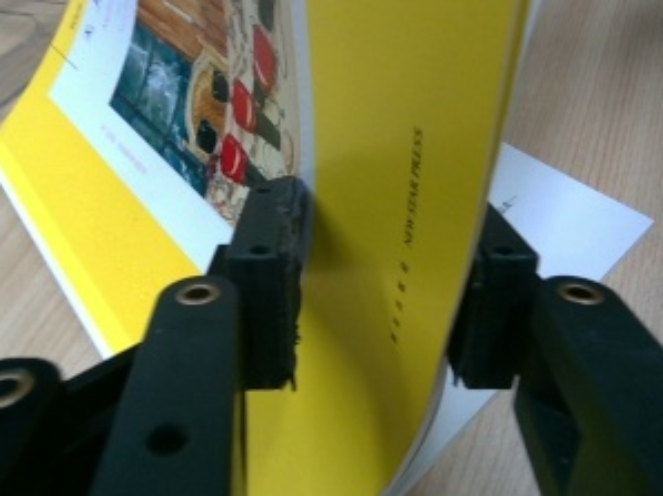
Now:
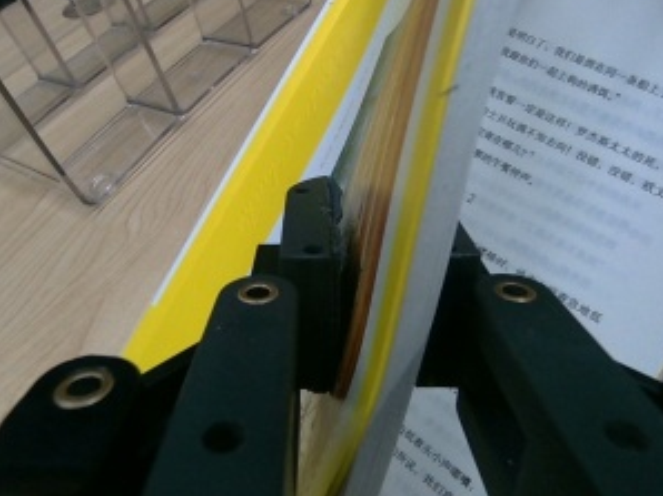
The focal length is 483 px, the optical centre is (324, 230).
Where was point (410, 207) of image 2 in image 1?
moved
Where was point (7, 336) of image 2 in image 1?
out of view
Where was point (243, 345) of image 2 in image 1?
on the gripper
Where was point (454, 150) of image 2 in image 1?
moved
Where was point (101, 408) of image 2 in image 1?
on the gripper
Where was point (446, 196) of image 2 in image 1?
moved
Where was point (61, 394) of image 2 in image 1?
on the gripper
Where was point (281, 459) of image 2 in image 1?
on the gripper
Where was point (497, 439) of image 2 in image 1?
on the gripper
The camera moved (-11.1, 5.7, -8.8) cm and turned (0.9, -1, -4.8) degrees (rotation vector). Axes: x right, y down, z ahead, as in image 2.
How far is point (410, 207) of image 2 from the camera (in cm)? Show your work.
In image 1: it moved, so can't triangulate
Depth ≈ 6.8 cm
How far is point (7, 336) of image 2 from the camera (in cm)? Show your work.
In image 1: out of view, so can't triangulate
Depth ≈ 21.7 cm
